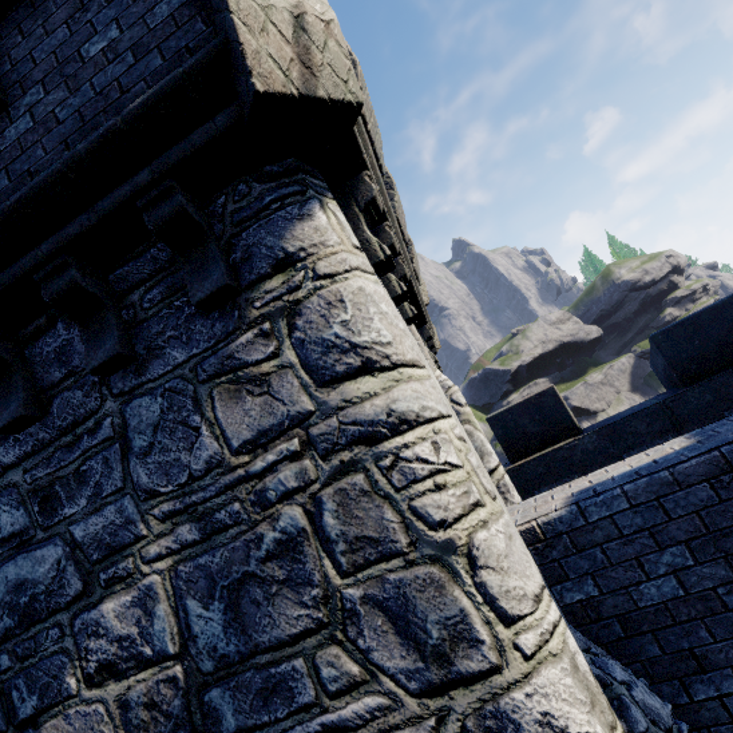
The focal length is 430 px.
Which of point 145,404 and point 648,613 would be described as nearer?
point 145,404

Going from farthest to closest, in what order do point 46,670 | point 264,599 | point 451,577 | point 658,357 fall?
point 658,357 → point 46,670 → point 264,599 → point 451,577

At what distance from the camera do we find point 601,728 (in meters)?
2.42

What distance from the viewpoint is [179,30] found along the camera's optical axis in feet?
9.79

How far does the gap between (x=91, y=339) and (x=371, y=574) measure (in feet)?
8.91

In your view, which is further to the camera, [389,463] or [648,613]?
[648,613]

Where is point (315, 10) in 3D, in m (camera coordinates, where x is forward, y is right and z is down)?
(3.11, -0.38, -2.52)

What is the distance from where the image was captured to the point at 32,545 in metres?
3.27

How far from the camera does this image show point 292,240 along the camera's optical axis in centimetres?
312

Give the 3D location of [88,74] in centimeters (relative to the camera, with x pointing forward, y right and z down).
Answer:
(313, -204, -213)

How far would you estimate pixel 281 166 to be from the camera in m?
3.30

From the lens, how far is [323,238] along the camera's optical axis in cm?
315

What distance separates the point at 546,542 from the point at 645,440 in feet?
14.1

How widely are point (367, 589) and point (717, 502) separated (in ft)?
9.42

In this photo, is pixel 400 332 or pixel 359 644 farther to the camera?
pixel 400 332

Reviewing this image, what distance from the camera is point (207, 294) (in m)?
2.99

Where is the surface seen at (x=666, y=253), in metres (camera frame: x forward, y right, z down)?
(80.33, 53.96, -20.23)

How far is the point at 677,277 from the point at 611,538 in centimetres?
9584

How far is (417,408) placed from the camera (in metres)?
2.84

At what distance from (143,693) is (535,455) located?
264 inches

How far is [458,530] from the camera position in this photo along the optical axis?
2628 mm

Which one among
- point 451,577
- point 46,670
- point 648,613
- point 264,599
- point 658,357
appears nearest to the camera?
point 451,577

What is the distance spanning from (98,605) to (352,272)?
3117 millimetres
